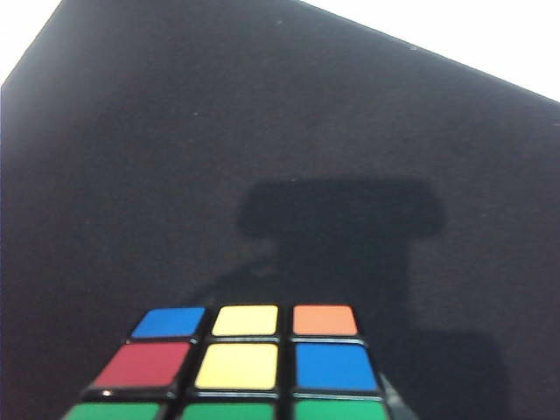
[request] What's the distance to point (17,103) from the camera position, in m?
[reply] 0.20
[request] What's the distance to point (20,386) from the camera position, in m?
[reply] 0.17
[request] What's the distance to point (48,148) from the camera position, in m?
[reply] 0.19
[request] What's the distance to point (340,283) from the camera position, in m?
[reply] 0.16
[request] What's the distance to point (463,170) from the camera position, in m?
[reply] 0.17
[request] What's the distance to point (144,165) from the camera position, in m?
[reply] 0.19
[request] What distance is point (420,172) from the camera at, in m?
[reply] 0.17
